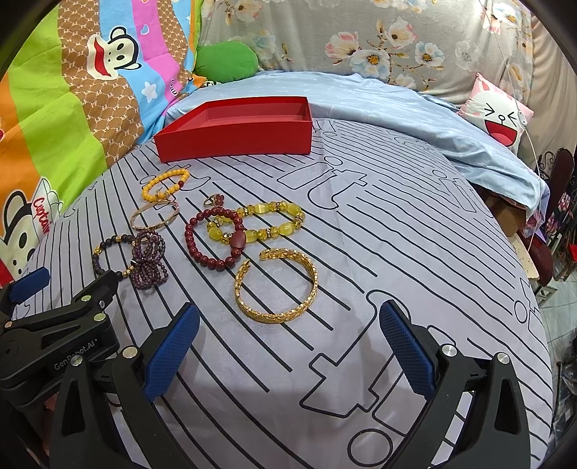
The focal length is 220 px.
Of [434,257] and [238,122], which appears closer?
[434,257]

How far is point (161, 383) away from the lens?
0.06 meters

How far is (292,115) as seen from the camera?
0.46 m

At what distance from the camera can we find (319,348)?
4.86 inches

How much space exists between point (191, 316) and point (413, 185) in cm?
28.0

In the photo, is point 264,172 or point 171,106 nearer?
point 264,172

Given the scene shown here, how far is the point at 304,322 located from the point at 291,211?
0.355ft

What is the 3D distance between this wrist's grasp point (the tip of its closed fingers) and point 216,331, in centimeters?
5.2

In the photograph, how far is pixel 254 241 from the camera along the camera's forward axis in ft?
0.61

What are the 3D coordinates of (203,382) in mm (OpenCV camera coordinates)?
(-50, 81, 105)

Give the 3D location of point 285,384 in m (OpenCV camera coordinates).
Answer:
(-0.002, 0.079, 0.108)

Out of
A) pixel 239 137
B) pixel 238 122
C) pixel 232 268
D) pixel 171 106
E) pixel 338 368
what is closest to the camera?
pixel 338 368

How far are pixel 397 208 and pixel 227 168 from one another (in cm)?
21.3

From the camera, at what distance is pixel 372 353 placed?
119mm

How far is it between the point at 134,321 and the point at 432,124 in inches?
27.11

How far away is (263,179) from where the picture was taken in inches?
9.92

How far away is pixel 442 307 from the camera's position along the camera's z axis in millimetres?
136

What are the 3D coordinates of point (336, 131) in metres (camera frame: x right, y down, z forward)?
(0.089, -0.210, 0.381)

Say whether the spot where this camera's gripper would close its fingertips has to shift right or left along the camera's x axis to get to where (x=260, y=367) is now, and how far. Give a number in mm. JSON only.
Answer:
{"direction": "left", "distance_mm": 18}

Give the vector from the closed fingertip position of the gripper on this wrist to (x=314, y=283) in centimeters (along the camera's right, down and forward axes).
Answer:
(1.6, -0.9, 2.3)

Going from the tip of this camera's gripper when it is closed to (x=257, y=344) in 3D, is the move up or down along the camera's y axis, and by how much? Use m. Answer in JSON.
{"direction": "down", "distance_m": 0.025}

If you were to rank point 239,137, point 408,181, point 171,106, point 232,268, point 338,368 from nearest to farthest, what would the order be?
point 338,368, point 232,268, point 408,181, point 239,137, point 171,106

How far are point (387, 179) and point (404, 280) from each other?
0.15 meters

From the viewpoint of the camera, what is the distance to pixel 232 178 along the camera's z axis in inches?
10.07

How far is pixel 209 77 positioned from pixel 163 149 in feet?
2.75

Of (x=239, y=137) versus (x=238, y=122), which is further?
(x=238, y=122)

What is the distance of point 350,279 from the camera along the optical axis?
0.16 metres
